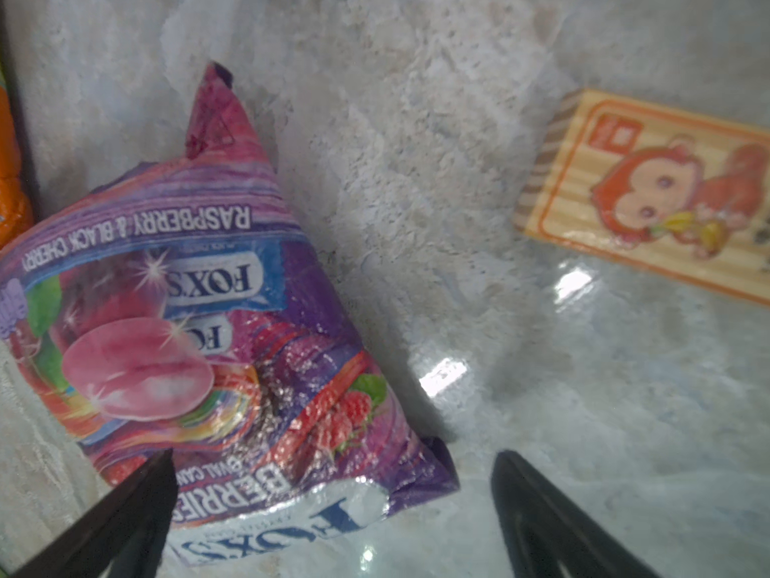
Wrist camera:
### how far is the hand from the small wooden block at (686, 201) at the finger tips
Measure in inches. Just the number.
4.0

